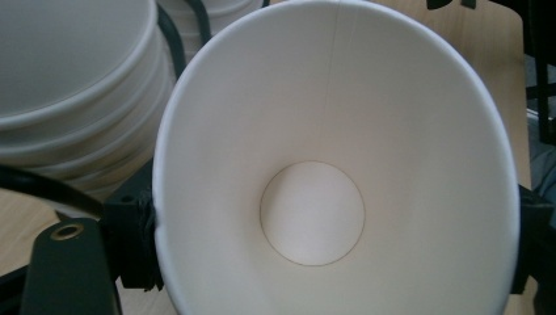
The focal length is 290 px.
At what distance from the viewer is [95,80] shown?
8.5 cm

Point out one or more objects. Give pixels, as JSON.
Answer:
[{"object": "cup", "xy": [341, 172]}]

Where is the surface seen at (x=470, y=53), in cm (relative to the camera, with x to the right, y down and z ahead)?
(23.7, -12.9, 34.8)

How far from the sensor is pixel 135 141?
0.374 feet

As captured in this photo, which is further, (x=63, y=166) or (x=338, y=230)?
(x=338, y=230)

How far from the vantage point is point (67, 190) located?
11.1 centimetres

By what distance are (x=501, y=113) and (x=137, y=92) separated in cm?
35.5

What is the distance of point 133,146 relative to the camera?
0.12 meters

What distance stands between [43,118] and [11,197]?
6.80 inches

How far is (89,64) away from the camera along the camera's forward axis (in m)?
0.08

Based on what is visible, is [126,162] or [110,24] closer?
[110,24]

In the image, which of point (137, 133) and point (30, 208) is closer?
point (137, 133)

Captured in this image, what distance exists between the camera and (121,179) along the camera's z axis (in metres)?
0.12

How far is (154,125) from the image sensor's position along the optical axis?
120 millimetres

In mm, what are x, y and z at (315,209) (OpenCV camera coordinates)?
(20, 27, 150)

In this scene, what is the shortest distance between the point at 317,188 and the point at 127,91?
9.9 centimetres

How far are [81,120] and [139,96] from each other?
0.066 ft

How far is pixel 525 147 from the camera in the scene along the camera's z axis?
0.28 metres
